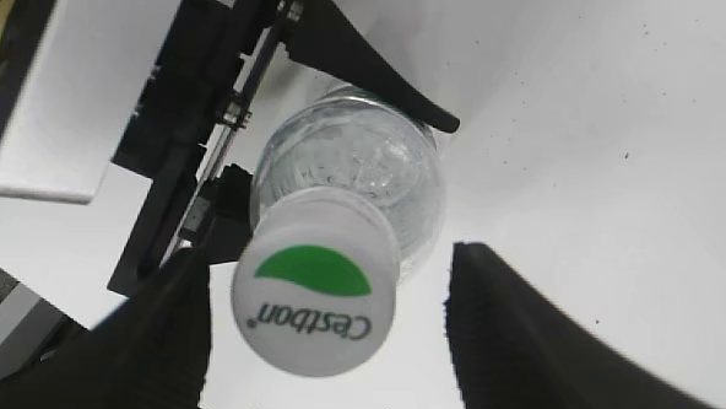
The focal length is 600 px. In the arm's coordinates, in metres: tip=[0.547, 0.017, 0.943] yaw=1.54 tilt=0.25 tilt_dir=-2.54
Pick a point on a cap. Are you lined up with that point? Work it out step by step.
Cap: at (315, 284)
Going straight down, the gripper lands at: (330, 290)
Offset right in the image: about -0.001 m
Offset up in the image: about 0.007 m
Image right, in the arm's axes = (cos(yaw), sin(yaw)) = (cos(1.54), sin(1.54)) = (0.031, 1.000)
Image up, in the arm's axes = (-sin(yaw), cos(yaw)) = (-1.000, 0.031)
Move = offset right * image right + offset up * image up = -0.001 * (0.031, 1.000) + 0.007 * (-1.000, 0.031) = (-0.007, -0.001) m
New position = tip + move = (0.547, 0.017) + (-0.007, -0.001) = (0.540, 0.016) m
Length of the move = sqrt((-0.007)^2 + (-0.001)^2) = 0.007 m
Lined up (within 0.02 m)? 0.007 < 0.02, so yes
